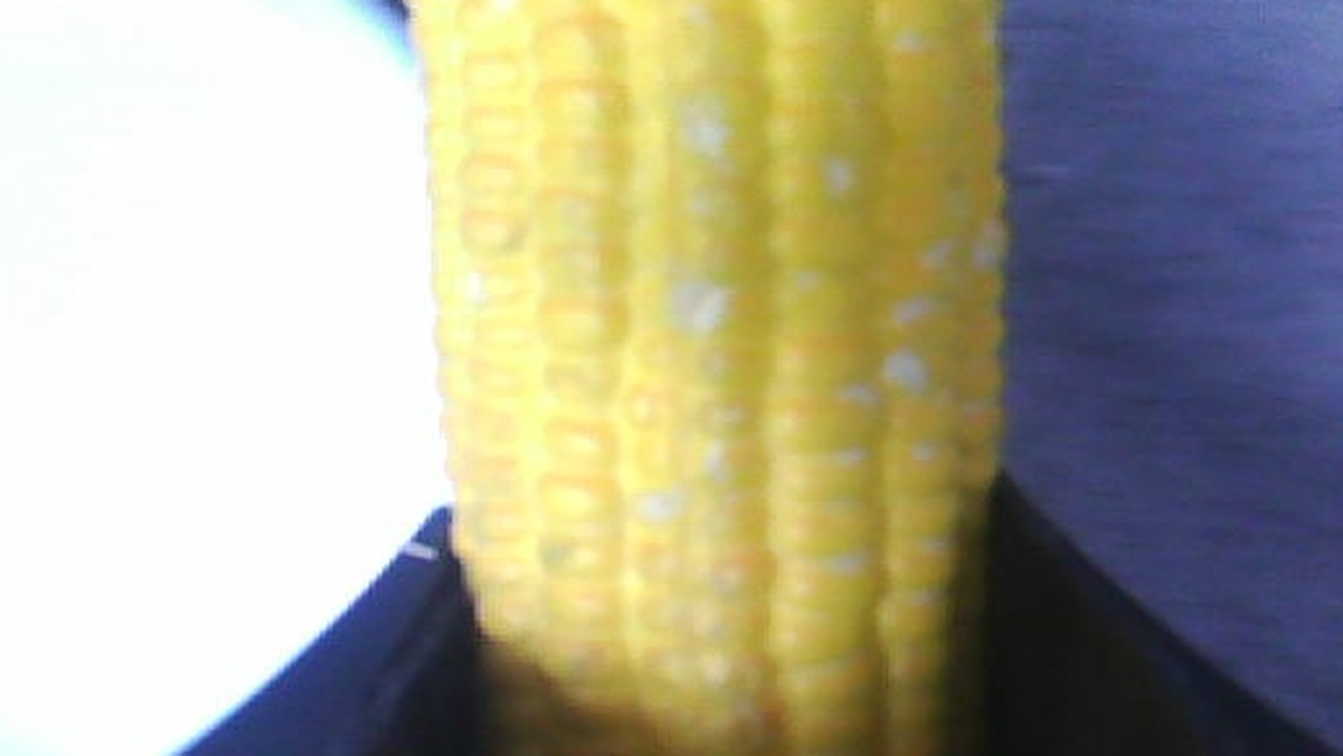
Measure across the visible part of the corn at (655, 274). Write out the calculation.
Real size ≈ 4.2 cm
Endpoints: (436, 281), (1005, 265)
Size in pixels = √((1005 − 436)² + (281 − 265)²) = 569 px
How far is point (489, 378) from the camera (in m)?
0.088
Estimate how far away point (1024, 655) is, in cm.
8.6
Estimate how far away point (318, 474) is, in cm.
23.7
